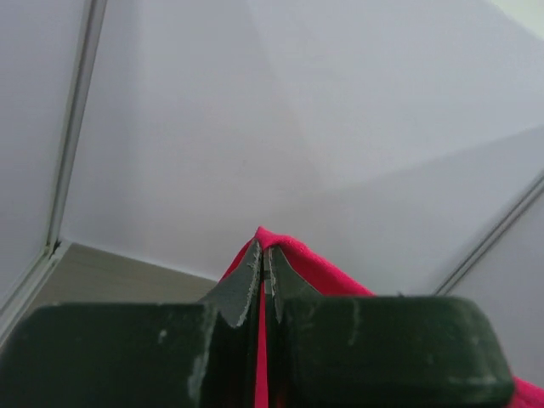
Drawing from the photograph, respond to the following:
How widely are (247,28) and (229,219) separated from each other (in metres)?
0.468

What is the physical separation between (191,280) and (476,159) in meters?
0.867

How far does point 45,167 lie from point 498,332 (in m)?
1.222

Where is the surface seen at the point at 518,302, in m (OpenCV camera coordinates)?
(0.677, 0.266, 0.910)

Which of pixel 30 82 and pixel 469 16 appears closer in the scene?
pixel 30 82

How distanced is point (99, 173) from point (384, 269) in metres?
0.872

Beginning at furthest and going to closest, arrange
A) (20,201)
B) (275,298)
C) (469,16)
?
(469,16)
(20,201)
(275,298)

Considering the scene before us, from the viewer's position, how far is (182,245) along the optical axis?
3.045ft

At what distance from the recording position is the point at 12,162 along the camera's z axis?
551 mm

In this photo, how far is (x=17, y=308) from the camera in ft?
2.279

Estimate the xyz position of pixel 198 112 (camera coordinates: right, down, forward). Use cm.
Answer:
(-16.9, -21.3, 76.0)

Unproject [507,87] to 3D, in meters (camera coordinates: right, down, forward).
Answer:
(0.565, -0.285, 0.792)

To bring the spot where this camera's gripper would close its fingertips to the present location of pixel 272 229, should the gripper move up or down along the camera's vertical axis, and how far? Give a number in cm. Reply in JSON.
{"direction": "down", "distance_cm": 5.0}

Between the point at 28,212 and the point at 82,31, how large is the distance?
38.0 centimetres

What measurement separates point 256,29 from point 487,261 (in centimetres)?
94.6

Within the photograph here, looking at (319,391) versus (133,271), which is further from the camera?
(133,271)

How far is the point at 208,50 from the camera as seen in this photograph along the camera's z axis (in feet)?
2.280

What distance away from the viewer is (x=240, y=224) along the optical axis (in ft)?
3.028

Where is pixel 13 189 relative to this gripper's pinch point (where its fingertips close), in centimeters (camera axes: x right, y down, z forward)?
(-45.8, -4.7, 43.7)

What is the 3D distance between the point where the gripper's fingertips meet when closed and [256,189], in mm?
730

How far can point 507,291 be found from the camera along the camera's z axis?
0.947 meters

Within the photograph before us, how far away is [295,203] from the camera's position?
2.991 ft

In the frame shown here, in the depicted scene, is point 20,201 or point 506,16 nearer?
point 20,201

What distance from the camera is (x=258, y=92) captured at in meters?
0.751

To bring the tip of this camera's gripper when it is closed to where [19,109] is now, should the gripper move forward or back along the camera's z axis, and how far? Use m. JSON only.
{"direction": "forward", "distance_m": 0.368}

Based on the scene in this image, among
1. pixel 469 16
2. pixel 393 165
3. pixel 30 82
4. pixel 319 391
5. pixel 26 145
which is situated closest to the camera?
pixel 319 391

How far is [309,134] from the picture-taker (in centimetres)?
81.6
